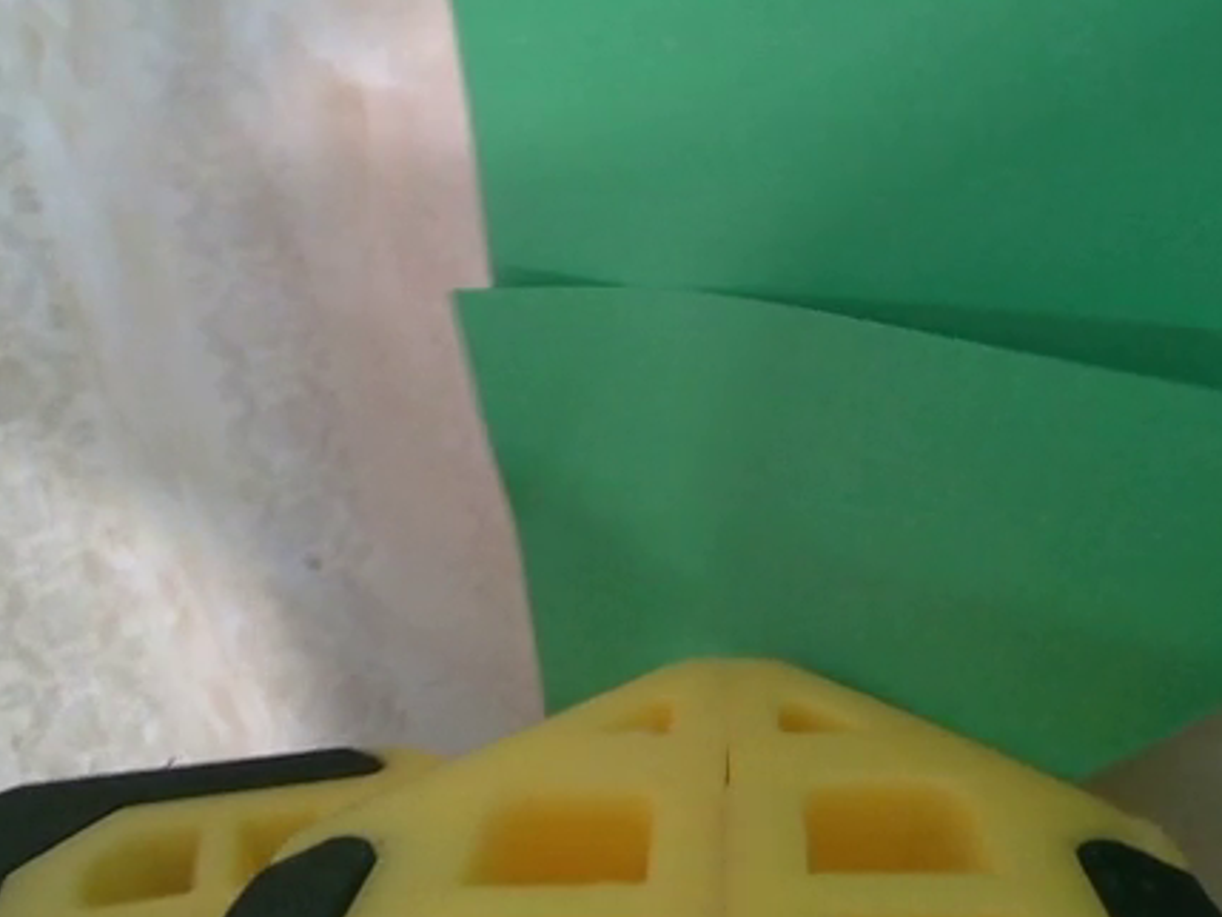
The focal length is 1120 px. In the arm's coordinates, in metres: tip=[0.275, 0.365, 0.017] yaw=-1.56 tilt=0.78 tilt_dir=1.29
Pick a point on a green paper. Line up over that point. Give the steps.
Green paper: pixel (1052, 553)
Going straight down, the gripper lands at: (789, 681)
Error right in the picture ≈ 0.024 m
Error up in the picture ≈ 0.021 m
Picture right, in the arm's axes = (cos(yaw), sin(yaw)) = (cos(-1.56), sin(-1.56)) = (0.011, -1.000)
Picture up, in the arm's axes = (-sin(yaw), cos(yaw)) = (1.000, 0.011)
Move = error right * picture right + error up * picture up = 0.024 * (0.011, -1.000) + 0.021 * (1.000, 0.011) = (0.021, -0.024) m
Goal = tip + move = (0.275, 0.365) + (0.021, -0.024) = (0.296, 0.341) m
Distance to move = sqrt(0.021^2 + (-0.024)^2) = 0.032 m
Lined up before moving (within 0.02 m)? 0.032 >= 0.02, so no
